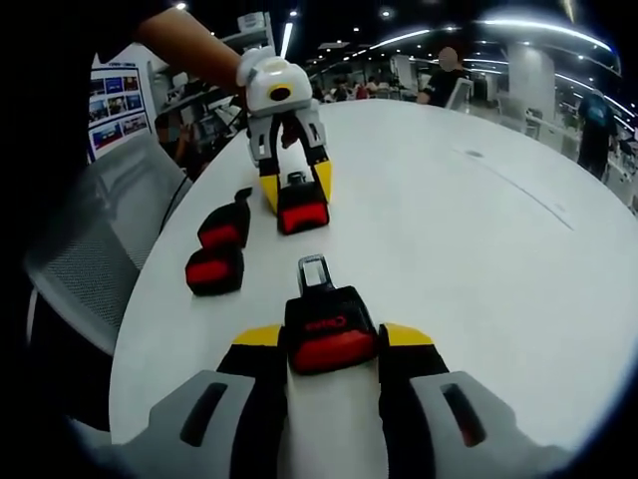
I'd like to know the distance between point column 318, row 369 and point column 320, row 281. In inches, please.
About 2.7 in.

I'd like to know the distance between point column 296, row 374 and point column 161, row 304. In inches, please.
About 6.6 in.

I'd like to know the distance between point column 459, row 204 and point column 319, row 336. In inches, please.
About 8.7 in.

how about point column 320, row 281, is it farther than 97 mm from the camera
yep

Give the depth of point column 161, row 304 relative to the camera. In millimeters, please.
Depth: 167 mm.

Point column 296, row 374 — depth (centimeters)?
It's roughly 11.0 cm from the lens.

